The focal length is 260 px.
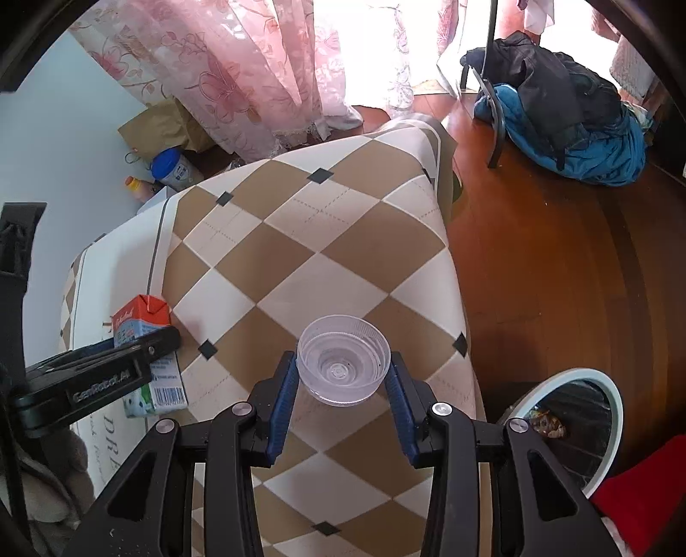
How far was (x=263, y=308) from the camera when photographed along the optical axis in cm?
15.6

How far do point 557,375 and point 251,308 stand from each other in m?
0.347

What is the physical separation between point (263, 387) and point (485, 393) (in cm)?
53.6

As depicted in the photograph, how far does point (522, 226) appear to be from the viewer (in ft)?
1.762

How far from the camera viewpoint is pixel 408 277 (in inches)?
5.50

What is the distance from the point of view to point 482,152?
0.605m

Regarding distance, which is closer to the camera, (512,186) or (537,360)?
(537,360)

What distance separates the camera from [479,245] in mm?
556

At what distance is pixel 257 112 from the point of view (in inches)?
22.78

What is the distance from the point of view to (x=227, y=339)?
15.7cm

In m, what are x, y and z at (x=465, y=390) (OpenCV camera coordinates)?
(0.067, 0.054, 0.123)

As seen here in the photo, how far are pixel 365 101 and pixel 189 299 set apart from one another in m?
0.801

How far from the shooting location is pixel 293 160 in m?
0.179

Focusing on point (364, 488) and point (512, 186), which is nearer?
point (364, 488)

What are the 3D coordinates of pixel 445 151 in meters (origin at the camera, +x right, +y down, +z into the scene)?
(0.104, -0.138, 0.221)

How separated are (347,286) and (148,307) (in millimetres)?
143

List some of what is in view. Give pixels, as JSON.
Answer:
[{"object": "white-rimmed trash bin", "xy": [609, 411]}, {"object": "clear plastic cup", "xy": [343, 360]}]

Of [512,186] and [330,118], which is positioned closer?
[512,186]
